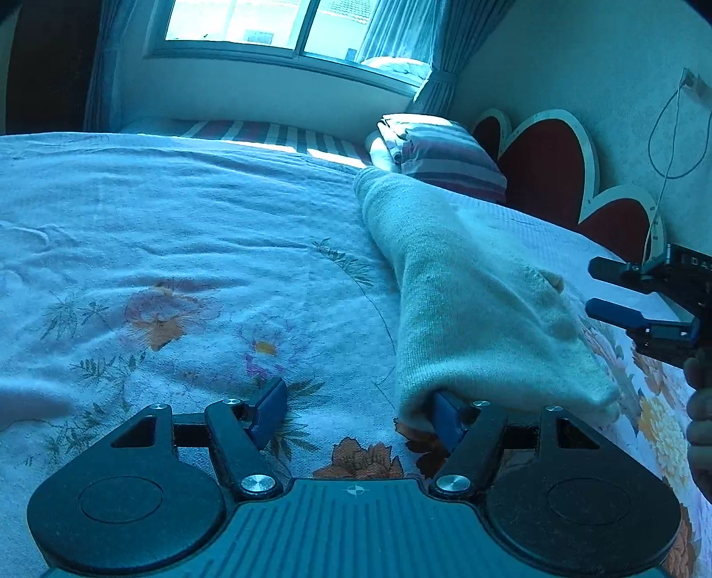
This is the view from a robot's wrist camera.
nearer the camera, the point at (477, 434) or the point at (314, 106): the point at (477, 434)
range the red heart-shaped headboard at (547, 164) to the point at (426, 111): 0.80 m
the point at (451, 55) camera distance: 1.42 m
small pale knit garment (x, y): (467, 293)
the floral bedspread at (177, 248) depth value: 0.21 m
